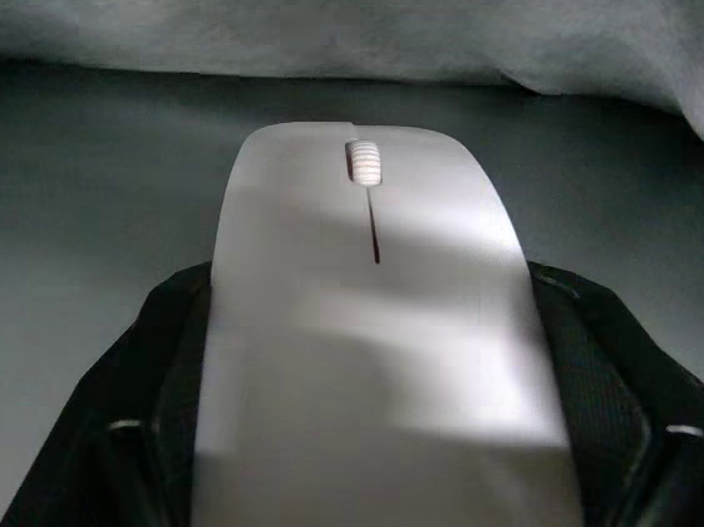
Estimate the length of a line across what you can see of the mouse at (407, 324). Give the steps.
Actual size ≈ 5.5 cm
Edge pixels: (210, 324), (540, 324)
Size in pixels = 540 - 210 = 330 px
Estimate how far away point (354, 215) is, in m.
0.10
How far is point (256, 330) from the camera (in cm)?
7.9
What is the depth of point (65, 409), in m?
0.06
